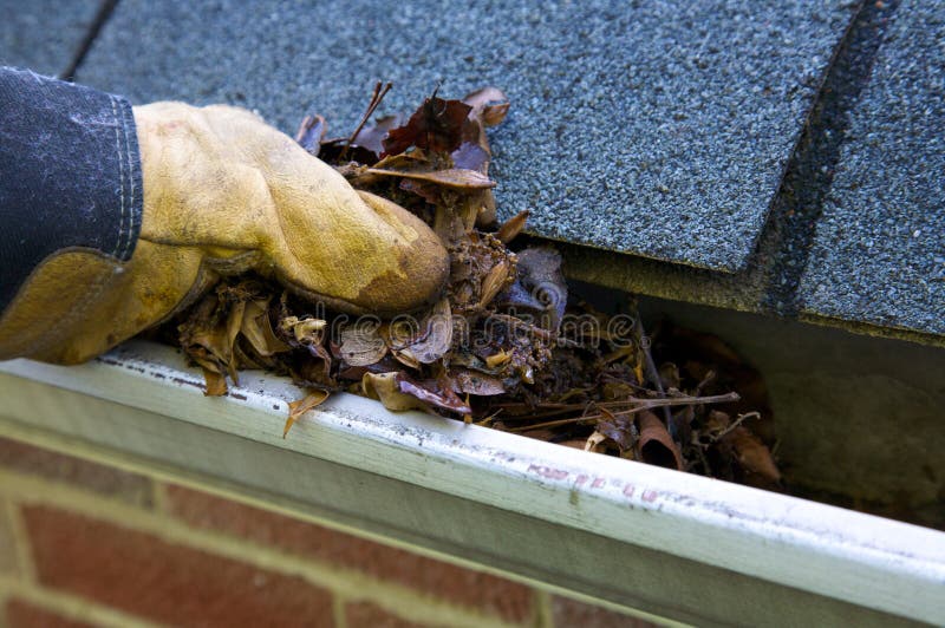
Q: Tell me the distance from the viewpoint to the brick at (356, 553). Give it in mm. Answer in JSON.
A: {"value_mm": 630}
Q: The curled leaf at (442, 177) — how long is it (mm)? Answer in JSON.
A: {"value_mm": 54}
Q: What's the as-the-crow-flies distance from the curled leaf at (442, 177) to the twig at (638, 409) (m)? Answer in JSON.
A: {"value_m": 0.128}
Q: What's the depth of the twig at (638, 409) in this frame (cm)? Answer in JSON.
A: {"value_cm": 53.2}
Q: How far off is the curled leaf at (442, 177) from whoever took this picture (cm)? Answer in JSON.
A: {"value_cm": 54.3}
